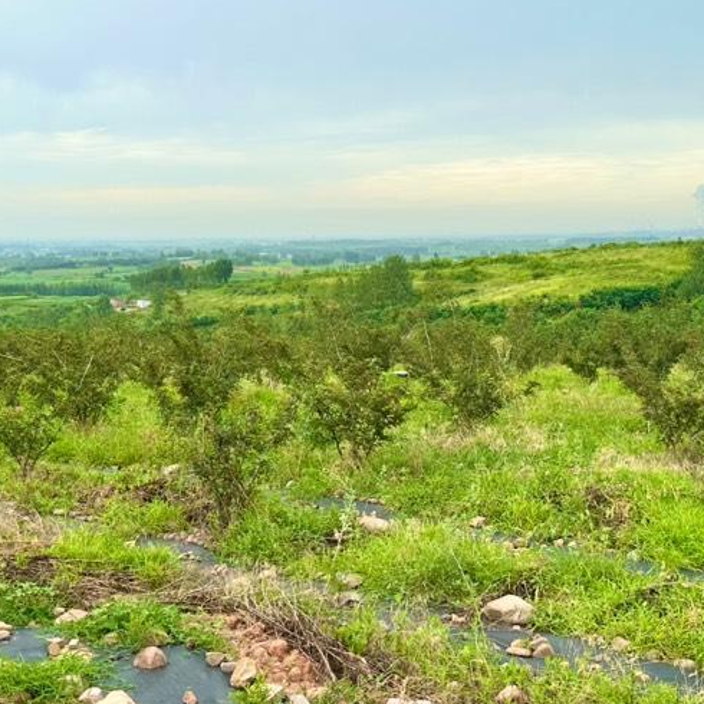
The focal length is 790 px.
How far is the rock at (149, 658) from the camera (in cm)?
585.2
